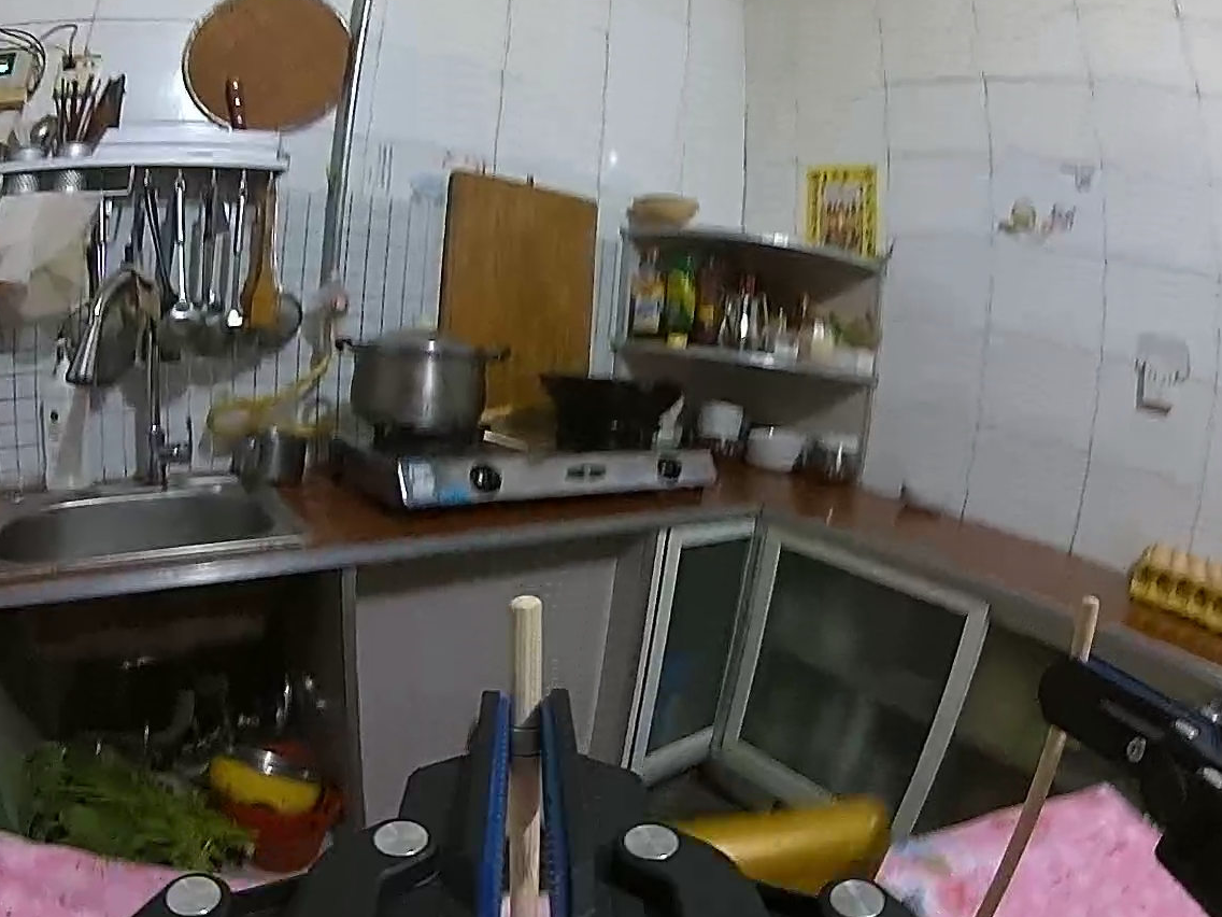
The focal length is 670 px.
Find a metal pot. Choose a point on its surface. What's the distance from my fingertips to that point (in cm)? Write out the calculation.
Where the fingertips would meet: at (521, 722), depth ≈ 13.1 cm
Metal pot: at (422, 381), depth ≈ 109.3 cm
Ahead = object depth - fingertip depth = 109.3 - 13.1 = 96.2 cm
Right of the fingertips ≈ -16.9 cm
Down from the fingertips ≈ -31.8 cm
Total distance = √(ahead² + right² + down²) = √(96.2² + (-16.9)² + (-31.8)²) = 102.7 cm
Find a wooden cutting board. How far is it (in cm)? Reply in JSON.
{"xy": [519, 268], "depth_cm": 150.7}
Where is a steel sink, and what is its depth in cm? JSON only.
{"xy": [126, 526], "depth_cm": 88.1}
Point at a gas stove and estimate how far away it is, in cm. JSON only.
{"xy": [524, 473], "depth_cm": 108.6}
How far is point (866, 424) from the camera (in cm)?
166.5
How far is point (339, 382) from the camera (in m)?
1.35
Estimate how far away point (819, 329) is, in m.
1.57
